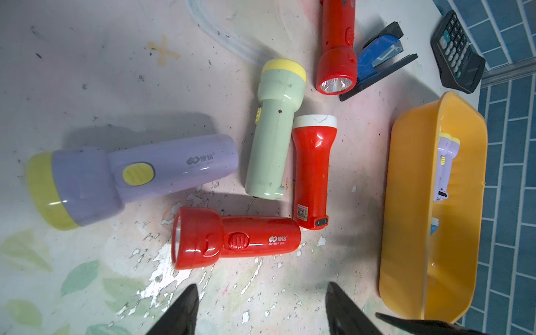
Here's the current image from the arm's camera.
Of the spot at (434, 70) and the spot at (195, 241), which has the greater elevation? the spot at (195, 241)
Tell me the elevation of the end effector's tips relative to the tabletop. 0.102 m
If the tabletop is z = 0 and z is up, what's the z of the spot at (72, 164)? 0.040 m
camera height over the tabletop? 0.183 m
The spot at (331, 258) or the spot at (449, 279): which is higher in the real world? the spot at (449, 279)
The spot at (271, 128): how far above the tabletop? 0.033 m
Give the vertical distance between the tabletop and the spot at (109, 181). 0.041 m
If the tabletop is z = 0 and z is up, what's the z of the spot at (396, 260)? 0.035 m
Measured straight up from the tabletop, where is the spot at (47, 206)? 0.044 m
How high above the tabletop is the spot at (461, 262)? 0.052 m
